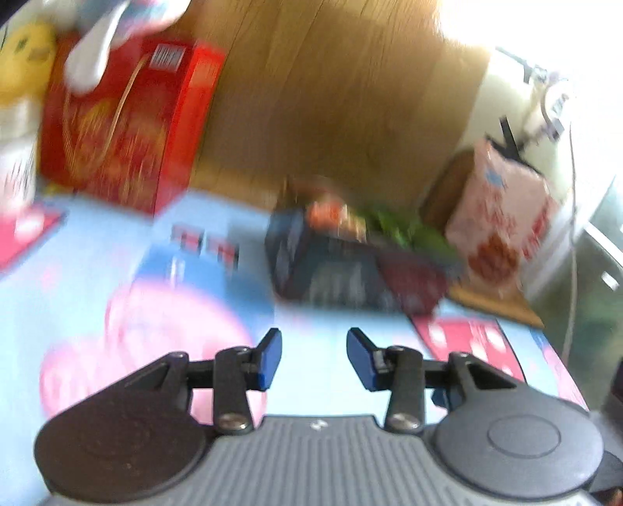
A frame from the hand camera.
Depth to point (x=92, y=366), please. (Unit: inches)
5.3 in

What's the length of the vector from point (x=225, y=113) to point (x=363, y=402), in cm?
37.4 cm

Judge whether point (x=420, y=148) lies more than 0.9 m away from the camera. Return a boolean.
False

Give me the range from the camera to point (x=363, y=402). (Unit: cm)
20.4 cm

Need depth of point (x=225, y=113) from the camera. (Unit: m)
0.337 m

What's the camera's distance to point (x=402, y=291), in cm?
29.3 cm

